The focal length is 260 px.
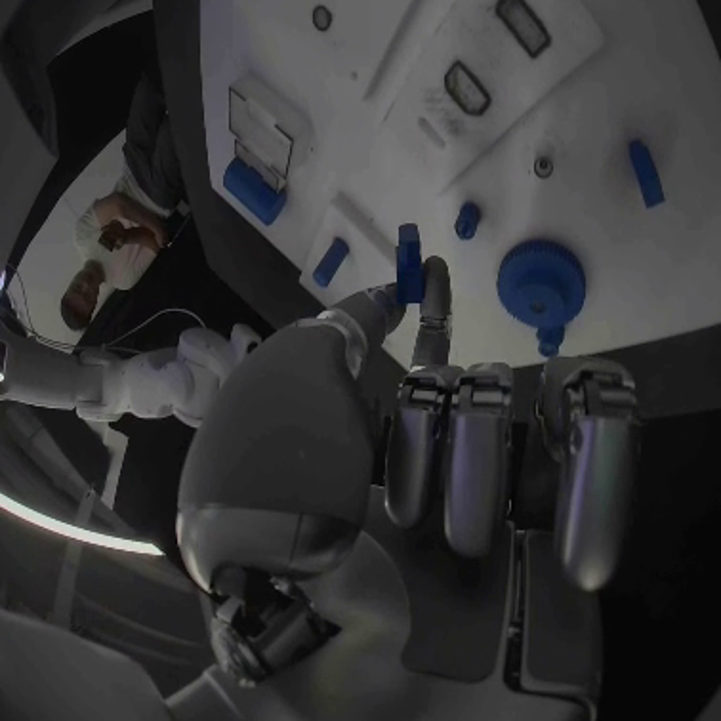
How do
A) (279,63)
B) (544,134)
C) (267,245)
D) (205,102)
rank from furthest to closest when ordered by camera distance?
(267,245)
(205,102)
(279,63)
(544,134)

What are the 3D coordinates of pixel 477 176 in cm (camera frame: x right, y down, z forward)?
(6.7, -8.5, 12.4)

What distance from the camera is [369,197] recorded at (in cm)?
18.0

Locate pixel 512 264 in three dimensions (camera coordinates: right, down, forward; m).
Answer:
(0.095, -0.048, 0.140)

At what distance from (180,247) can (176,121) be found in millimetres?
1156

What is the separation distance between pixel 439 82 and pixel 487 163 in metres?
0.045

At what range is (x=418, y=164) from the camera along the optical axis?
0.434ft

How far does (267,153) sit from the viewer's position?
0.570 feet

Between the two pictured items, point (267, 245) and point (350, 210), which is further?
point (267, 245)

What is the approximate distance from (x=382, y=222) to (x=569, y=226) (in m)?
0.133

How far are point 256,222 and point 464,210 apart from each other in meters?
0.257

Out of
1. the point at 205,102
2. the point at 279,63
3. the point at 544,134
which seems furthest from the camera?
the point at 205,102

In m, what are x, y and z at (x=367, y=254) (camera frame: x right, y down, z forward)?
(0.005, -0.071, 0.208)

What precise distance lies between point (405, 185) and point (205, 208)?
1.195ft

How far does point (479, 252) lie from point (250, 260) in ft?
1.195

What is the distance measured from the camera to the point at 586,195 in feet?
0.297

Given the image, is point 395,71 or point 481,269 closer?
point 395,71

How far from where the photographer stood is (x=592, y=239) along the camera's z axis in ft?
0.339

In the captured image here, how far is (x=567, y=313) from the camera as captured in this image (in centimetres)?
13.5

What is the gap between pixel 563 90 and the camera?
0.066m

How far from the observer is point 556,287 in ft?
0.408

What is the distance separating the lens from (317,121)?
0.150 metres

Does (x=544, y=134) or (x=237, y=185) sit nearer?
(x=544, y=134)
